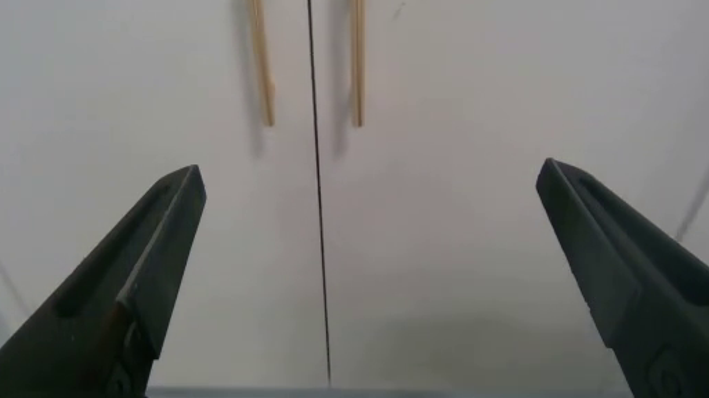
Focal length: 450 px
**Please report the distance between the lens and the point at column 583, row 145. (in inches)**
16.7 inches

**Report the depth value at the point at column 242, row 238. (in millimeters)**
476 millimeters

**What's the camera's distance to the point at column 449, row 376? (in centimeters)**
64.7 centimeters

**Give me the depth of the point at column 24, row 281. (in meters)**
0.497 meters

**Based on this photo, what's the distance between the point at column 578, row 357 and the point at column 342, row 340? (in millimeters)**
326 millimeters

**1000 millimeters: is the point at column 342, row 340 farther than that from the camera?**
no

